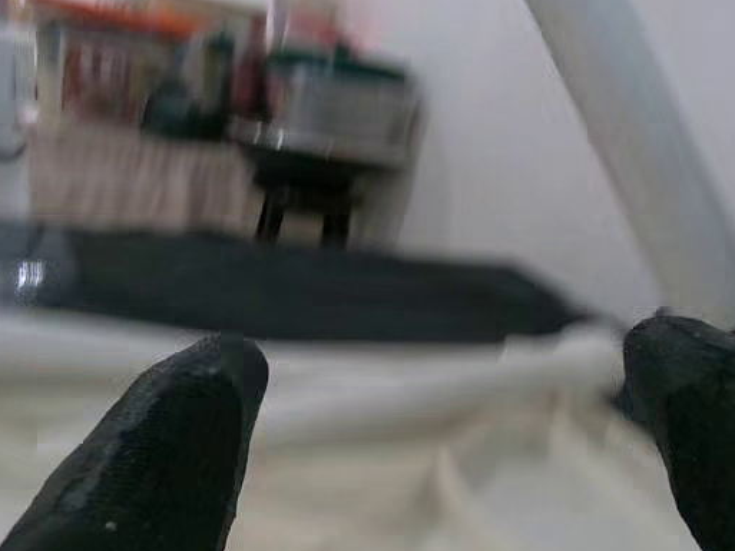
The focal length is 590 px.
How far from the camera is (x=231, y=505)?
0.084 metres

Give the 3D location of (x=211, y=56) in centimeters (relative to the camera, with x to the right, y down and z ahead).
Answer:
(-26.8, -38.0, 103.1)

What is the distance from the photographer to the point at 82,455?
0.068 m

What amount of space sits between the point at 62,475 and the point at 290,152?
2.828 ft

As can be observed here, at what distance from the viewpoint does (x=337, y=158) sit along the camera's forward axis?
2.984ft

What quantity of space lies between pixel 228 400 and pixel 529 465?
0.345m

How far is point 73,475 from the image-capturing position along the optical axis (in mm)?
64

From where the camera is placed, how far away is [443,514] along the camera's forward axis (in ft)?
1.134

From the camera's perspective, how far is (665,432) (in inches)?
3.22

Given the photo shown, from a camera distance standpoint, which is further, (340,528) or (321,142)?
(321,142)

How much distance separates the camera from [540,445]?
15.52 inches

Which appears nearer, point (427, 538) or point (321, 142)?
point (427, 538)

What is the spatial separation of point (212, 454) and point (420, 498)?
0.971 feet

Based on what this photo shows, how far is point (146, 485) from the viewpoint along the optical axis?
6.5 centimetres

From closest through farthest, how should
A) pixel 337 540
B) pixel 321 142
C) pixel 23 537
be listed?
pixel 23 537 < pixel 337 540 < pixel 321 142

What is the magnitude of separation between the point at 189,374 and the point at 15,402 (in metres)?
0.300

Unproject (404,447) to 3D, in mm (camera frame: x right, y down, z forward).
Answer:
(25, 112, 378)

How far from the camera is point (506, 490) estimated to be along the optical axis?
0.369 metres

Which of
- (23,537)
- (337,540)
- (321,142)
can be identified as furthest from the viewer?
(321,142)

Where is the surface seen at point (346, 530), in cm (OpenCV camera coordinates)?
(-1.1, 13.9, 31.6)

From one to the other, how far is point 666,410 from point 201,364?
0.067m

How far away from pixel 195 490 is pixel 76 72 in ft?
3.729
